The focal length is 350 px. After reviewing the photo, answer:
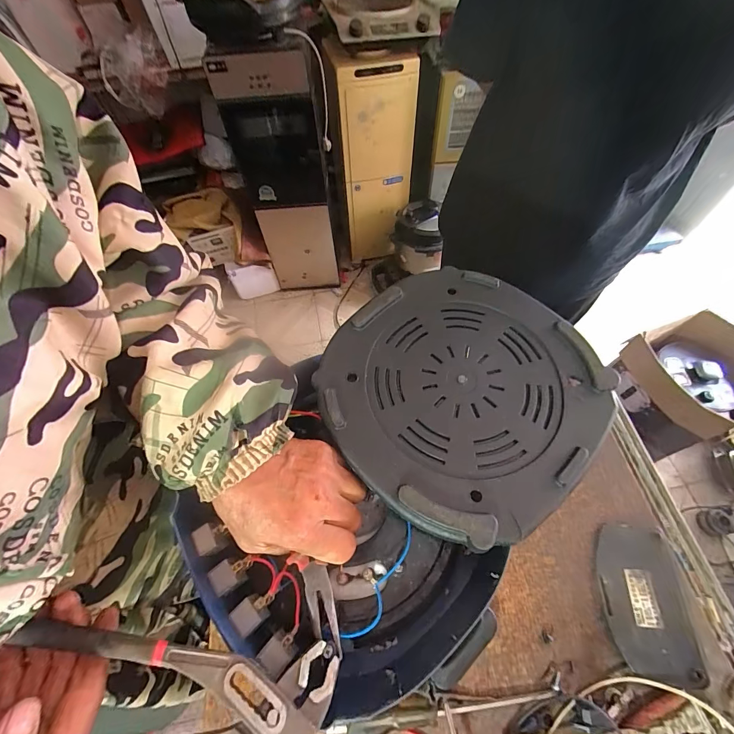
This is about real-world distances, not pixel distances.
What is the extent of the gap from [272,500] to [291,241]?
131.5 centimetres

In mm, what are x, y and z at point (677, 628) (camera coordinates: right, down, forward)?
(357, 300, 398)

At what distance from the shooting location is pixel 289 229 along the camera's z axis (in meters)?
1.348

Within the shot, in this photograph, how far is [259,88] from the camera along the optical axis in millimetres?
919

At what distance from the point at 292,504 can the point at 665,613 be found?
1.540ft

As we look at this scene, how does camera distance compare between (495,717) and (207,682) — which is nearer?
(207,682)

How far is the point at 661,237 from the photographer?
5.360 ft

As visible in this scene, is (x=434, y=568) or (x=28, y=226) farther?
(x=434, y=568)

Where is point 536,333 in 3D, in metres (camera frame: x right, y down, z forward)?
(0.171, -0.033, 0.350)

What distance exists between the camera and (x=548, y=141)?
629 millimetres

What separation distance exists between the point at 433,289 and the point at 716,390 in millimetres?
1287

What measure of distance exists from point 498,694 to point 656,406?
1.158m

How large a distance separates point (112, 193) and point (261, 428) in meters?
0.214

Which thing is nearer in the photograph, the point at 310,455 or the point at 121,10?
the point at 310,455

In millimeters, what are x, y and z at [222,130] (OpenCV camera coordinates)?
(-593, -968, 1417)

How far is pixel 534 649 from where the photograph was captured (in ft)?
1.328

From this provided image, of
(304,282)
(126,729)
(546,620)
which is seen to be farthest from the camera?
(304,282)

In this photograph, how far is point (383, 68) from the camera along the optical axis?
0.919m

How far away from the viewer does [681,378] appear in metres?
1.142

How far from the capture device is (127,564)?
0.337 metres

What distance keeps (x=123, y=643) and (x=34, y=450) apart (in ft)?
0.453

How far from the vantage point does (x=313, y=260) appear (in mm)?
1483

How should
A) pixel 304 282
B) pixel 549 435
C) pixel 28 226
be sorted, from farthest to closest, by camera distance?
pixel 304 282 > pixel 549 435 > pixel 28 226
